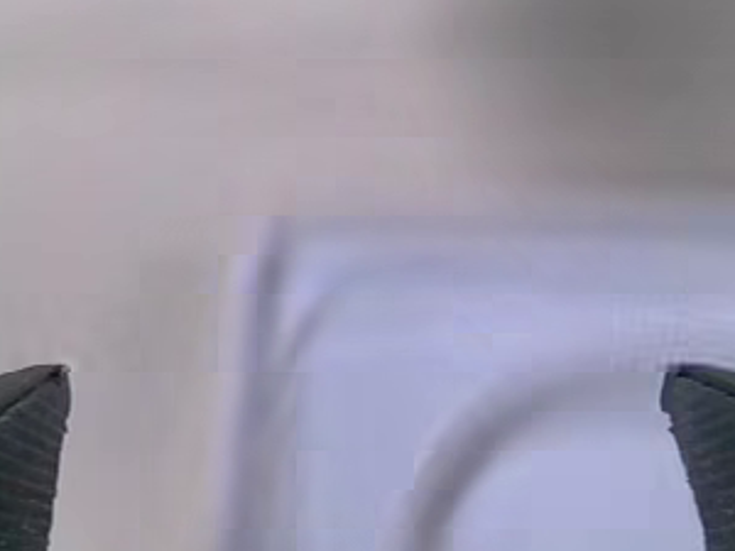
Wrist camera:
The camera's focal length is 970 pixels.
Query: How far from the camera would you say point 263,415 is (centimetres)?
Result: 14.0 centimetres.
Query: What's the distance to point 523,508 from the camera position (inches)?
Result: 5.2 inches.
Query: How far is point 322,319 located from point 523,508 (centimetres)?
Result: 4.2 centimetres.
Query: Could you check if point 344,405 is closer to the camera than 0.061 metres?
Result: Nope.
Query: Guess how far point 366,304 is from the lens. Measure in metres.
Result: 0.152 metres.
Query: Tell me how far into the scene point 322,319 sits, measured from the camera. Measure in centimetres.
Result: 15.0 centimetres.
